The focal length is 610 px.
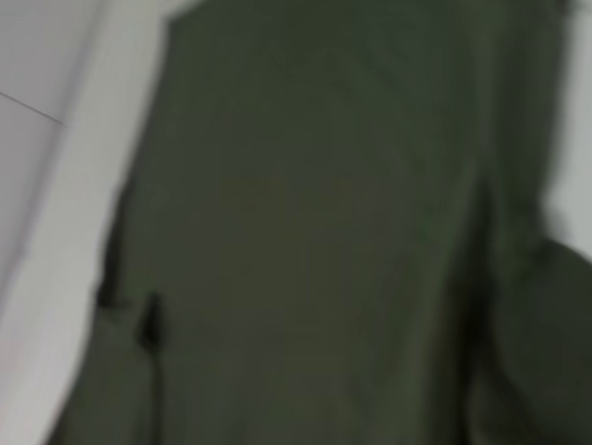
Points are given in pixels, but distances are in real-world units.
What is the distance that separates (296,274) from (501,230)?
0.536ft

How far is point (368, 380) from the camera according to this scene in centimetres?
36.0

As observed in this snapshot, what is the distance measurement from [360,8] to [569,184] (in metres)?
0.283

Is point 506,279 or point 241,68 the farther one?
point 241,68

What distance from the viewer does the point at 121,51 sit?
3.353 ft

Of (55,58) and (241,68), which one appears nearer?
(241,68)

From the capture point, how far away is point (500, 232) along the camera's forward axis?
32.7 cm

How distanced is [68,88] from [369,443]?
88.1 cm

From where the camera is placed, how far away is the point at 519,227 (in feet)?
1.054

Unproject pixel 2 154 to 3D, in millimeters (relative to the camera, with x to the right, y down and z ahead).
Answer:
(-445, -103, 941)

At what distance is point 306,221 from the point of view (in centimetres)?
46.1

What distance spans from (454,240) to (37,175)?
2.644 feet

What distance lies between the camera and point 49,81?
1.012m

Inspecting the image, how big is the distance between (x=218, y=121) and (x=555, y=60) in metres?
0.372

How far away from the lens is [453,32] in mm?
425

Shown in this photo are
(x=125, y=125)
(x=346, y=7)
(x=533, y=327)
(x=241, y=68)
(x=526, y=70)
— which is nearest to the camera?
(x=533, y=327)

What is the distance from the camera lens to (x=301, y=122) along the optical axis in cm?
52.4

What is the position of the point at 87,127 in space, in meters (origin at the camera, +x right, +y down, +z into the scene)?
(-0.333, -0.152, 0.993)

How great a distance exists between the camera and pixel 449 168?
1.235ft

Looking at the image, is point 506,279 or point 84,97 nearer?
point 506,279

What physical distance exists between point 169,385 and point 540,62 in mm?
367

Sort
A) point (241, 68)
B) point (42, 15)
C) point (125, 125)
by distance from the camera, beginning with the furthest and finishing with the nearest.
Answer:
point (42, 15), point (125, 125), point (241, 68)

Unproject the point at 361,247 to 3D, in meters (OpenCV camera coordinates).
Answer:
(0.043, 0.017, 0.406)
